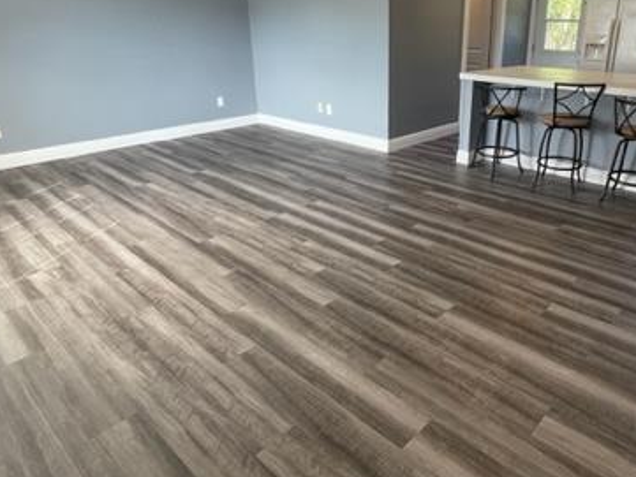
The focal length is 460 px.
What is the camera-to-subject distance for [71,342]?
261 cm

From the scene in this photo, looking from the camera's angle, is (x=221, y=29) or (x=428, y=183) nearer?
(x=428, y=183)

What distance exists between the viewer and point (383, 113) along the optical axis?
5.22 metres

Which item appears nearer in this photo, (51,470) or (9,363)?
(51,470)

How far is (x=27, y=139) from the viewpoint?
5492 millimetres

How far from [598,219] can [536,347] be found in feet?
5.90

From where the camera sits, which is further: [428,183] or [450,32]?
[450,32]

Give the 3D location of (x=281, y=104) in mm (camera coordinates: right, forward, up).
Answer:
(-473, 6622, 1928)

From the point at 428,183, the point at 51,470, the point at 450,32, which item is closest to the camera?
the point at 51,470

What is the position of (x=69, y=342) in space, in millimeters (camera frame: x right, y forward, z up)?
(-1166, 2617, -480)

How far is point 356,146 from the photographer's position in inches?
222

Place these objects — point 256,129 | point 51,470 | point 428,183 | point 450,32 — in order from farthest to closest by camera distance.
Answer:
point 256,129 → point 450,32 → point 428,183 → point 51,470

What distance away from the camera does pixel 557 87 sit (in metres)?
3.54

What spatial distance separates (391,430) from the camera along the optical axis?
1.87 m

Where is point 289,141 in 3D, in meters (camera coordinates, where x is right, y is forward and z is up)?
(-0.31, 6.05, 1.28)

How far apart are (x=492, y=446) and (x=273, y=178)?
347 cm

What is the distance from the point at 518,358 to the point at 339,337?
0.88 meters

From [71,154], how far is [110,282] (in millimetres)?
3302

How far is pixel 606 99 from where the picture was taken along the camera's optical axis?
3.66 meters

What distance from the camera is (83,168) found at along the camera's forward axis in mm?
5397

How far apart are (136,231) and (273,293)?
149 centimetres

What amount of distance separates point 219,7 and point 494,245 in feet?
16.6

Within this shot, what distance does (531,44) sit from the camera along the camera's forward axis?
680 centimetres
